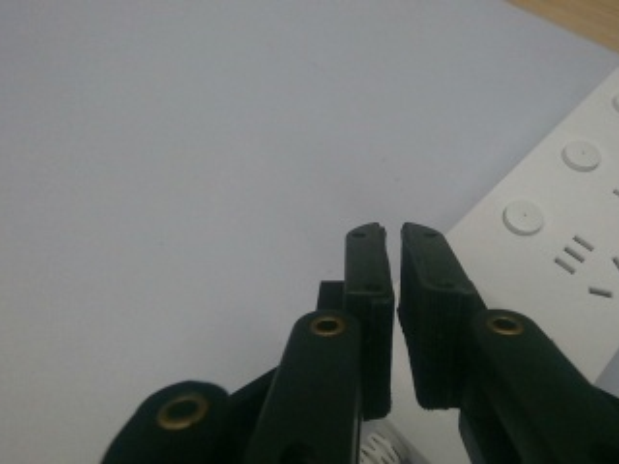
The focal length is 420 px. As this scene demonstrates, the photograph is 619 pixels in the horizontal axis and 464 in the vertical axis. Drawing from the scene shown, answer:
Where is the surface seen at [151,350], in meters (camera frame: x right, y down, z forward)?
(-0.064, 0.049, 0.178)

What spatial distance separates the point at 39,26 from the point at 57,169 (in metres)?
0.14

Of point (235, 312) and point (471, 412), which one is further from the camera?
point (235, 312)

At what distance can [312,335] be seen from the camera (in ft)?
0.23

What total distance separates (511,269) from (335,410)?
0.11m

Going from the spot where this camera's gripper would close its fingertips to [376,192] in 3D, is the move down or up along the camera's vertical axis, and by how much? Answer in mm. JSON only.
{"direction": "up", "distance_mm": 26}

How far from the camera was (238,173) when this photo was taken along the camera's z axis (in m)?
0.22

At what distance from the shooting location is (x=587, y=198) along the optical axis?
155 millimetres

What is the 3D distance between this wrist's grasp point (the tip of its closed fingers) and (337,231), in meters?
0.09

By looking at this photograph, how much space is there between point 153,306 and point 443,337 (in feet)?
0.48

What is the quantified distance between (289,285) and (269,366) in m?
0.04

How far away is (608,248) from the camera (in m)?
0.14

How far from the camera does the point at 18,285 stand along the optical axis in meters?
0.20

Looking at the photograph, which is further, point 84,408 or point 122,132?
point 122,132

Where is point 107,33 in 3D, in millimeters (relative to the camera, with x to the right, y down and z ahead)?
(-137, -135, 298)

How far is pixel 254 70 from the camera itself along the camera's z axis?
262 mm

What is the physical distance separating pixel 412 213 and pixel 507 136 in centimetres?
7.2

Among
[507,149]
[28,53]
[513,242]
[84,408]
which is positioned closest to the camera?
[513,242]

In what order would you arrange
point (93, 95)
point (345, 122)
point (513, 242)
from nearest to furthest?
point (513, 242) < point (345, 122) < point (93, 95)

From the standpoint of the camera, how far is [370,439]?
0.408 feet

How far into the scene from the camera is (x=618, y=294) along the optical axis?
0.442 feet

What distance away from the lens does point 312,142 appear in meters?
0.23

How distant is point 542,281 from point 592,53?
0.18 m

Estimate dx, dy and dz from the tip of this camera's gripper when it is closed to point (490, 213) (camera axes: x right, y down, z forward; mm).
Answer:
(51, -14, 46)

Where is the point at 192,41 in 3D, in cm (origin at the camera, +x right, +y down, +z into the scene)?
(-7.6, -12.6, 28.4)

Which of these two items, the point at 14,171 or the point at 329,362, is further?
the point at 14,171

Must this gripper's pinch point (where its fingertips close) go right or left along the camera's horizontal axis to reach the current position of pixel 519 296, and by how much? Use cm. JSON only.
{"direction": "right", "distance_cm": 5.4}
